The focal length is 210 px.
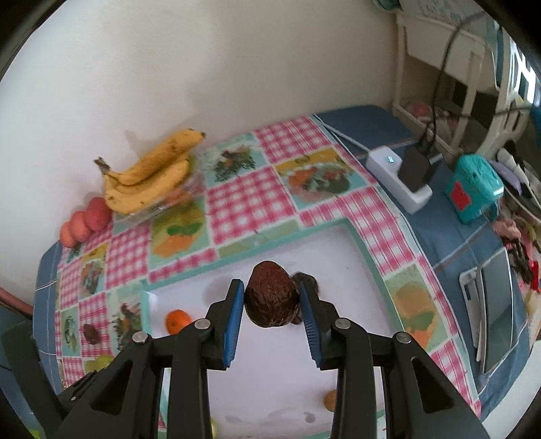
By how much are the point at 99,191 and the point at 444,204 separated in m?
0.737

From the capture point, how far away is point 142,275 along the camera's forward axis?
0.286m

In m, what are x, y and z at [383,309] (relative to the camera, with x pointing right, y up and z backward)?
(0.129, -0.087, -0.197)

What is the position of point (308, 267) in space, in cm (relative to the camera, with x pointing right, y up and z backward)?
(4.6, -4.3, -24.4)

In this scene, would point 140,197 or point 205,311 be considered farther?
point 140,197

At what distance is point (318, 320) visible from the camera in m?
0.080

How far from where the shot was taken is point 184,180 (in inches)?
12.19

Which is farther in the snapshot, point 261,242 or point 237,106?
point 237,106

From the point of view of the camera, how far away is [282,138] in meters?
0.378

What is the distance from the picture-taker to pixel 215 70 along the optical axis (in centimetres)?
28.9

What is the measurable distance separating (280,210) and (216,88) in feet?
0.895

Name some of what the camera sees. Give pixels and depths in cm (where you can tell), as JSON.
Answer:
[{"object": "white power strip", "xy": [395, 172], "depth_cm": 25.9}, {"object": "rough dark brown avocado", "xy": [272, 299], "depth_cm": 11.5}, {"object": "teal box", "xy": [473, 189]}]

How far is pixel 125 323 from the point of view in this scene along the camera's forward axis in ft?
0.833

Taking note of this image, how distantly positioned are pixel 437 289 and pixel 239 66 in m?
0.480

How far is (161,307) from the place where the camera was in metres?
0.253

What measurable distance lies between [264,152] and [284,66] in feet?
0.622

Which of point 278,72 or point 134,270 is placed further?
point 278,72

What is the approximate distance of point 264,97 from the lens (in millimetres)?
358
